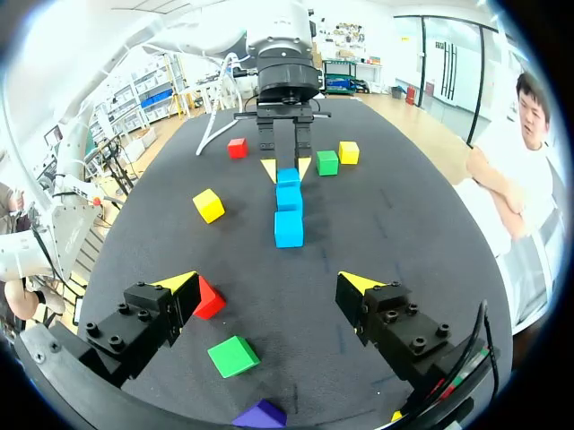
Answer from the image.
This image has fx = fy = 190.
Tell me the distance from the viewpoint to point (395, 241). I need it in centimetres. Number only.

19.9

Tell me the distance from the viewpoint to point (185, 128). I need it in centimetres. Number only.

55.6

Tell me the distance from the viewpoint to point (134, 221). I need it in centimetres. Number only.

27.6

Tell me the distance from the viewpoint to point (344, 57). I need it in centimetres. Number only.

300.8

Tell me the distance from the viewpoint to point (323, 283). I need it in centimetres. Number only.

18.0

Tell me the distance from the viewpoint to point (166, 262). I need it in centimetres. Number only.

21.5

